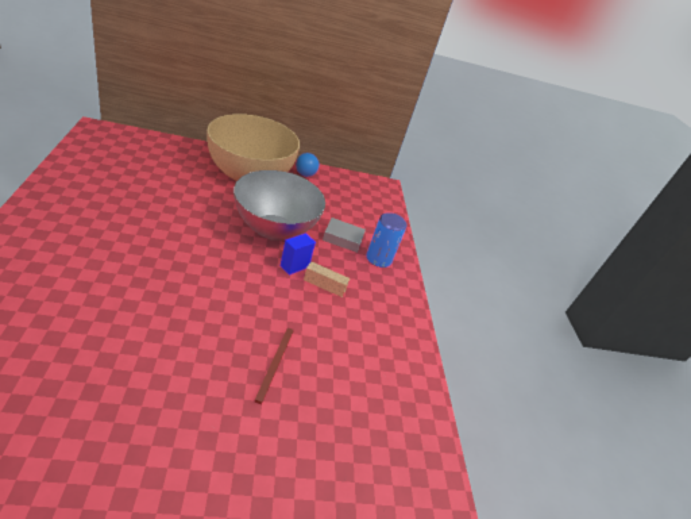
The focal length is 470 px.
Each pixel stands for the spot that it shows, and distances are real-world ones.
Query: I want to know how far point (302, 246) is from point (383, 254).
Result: 209 millimeters
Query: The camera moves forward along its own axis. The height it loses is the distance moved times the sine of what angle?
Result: 39 deg
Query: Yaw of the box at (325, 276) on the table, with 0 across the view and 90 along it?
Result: 20 deg
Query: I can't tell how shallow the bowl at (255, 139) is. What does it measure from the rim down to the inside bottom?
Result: 107 millimeters
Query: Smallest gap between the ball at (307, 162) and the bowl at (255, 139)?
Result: 19 millimeters
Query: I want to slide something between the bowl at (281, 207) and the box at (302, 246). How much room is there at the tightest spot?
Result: 14 millimeters
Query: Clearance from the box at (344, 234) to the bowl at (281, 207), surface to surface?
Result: 37 millimeters
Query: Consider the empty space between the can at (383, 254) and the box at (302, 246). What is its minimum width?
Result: 153 millimeters
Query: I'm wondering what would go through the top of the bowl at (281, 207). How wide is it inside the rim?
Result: 210 millimeters
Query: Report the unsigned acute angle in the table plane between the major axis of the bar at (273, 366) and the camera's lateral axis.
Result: 77 deg
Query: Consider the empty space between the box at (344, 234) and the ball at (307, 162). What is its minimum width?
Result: 206 millimeters
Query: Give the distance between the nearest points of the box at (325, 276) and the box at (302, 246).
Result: 16 millimeters
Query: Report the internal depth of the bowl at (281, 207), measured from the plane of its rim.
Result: 95 millimeters
